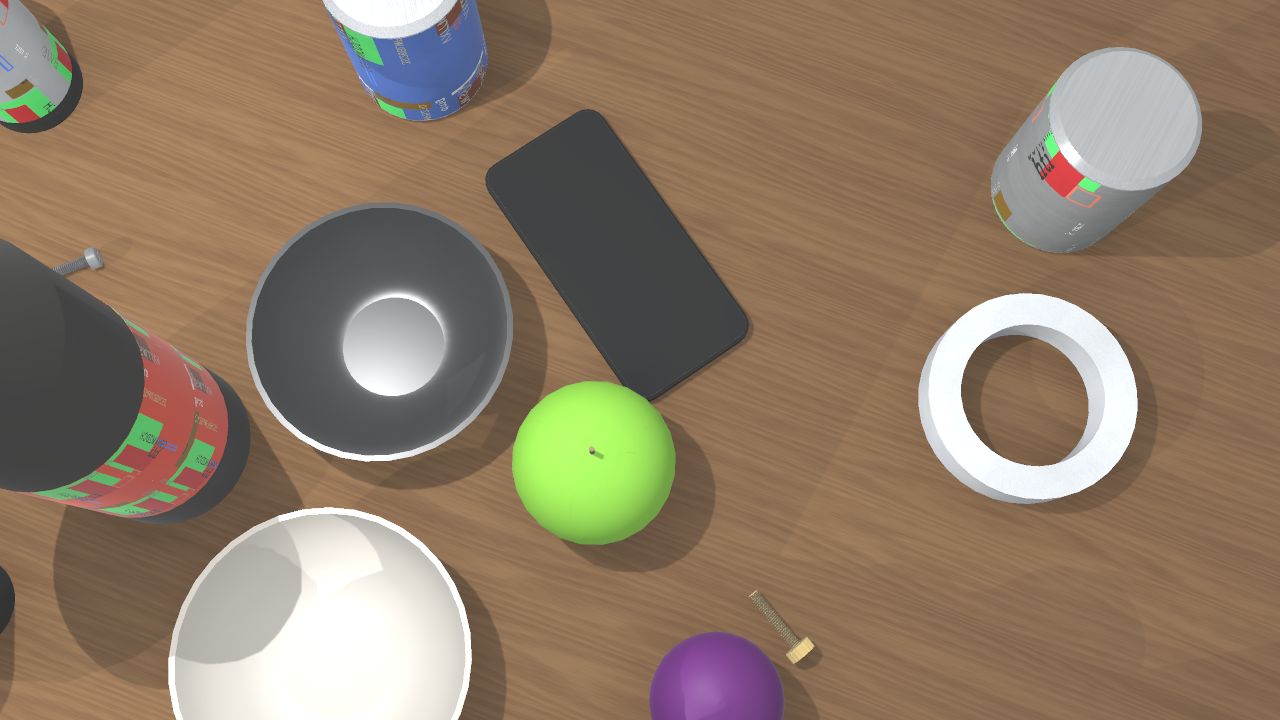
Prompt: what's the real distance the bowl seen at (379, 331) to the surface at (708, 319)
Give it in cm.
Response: ~18 centimeters

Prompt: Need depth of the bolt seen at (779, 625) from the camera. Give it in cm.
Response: ~66 centimeters

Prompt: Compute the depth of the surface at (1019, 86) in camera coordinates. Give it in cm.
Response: ~73 centimeters

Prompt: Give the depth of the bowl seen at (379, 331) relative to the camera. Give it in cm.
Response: ~70 centimeters

